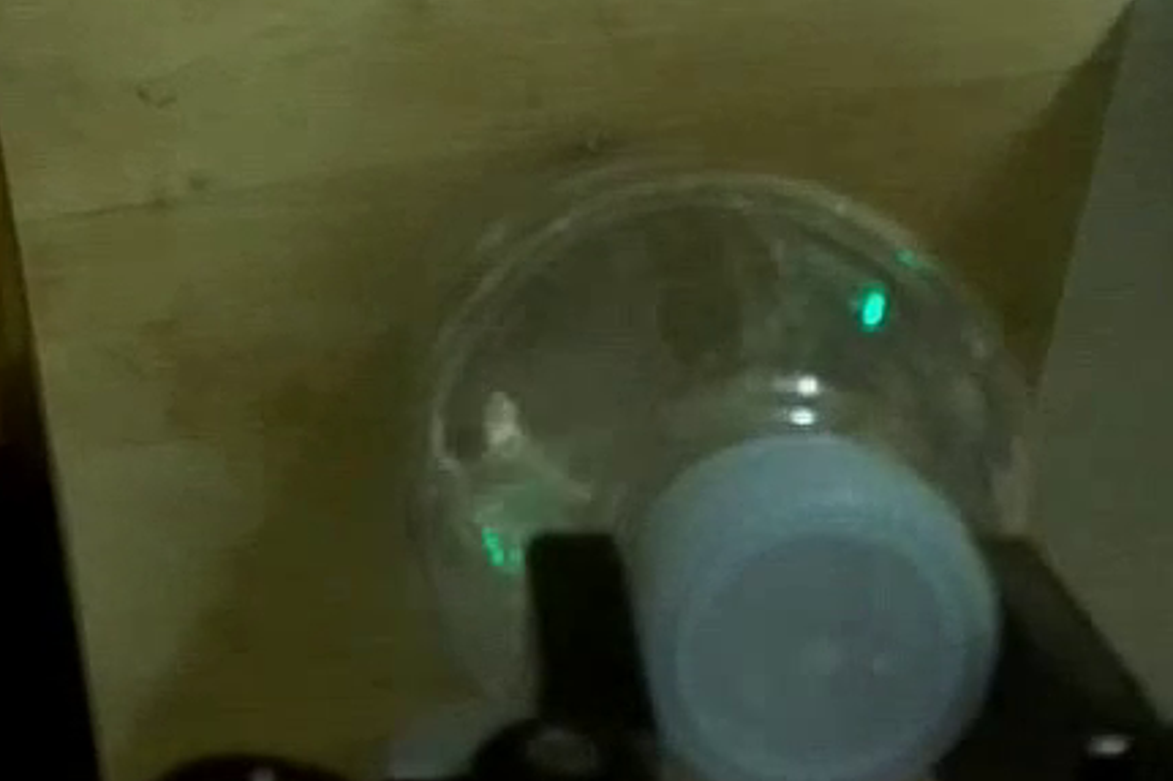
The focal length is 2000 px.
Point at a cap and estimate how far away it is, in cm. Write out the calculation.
Location: (812, 575)
Edges: (646, 650), (992, 587)
Size in pixels = sqrt((992 - 646)**2 + (650 - 587)**2) = 352 px
Real size ~ 2.6 cm
Distance = focal length * real size / size in pixels = 2000 * 2.6 / 352 = 14.8 cm
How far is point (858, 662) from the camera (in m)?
0.148
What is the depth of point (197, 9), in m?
0.382
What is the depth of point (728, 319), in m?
0.182
